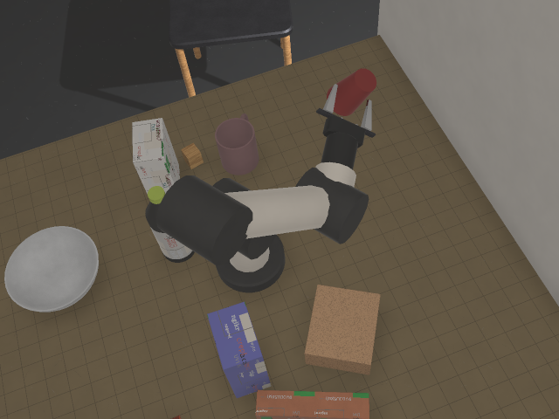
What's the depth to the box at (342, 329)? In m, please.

1.15 meters

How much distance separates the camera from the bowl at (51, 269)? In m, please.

1.32 meters

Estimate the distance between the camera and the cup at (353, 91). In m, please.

1.28 meters

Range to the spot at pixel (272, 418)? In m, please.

1.11 meters

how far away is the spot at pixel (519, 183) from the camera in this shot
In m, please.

1.19 meters

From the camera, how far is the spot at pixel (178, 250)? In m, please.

1.27 meters

